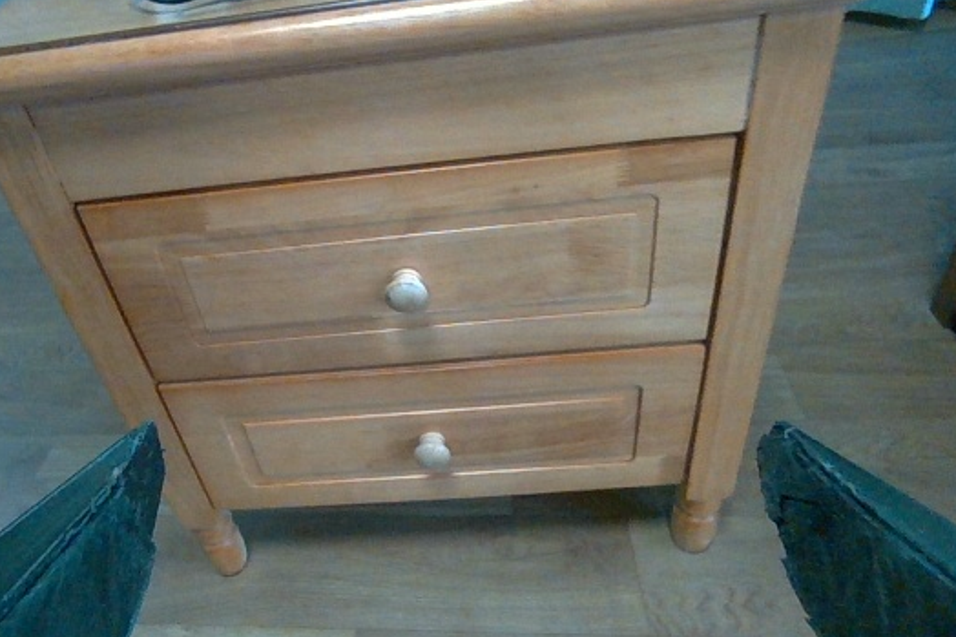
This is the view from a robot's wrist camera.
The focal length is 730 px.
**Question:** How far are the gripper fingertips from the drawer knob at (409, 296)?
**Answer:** 33.4 centimetres from the fingertips.

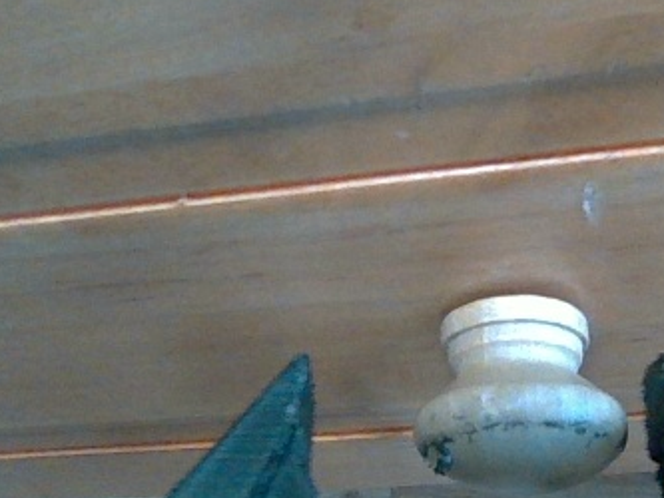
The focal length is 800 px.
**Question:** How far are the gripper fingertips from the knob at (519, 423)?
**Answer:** 1.1 centimetres from the fingertips.

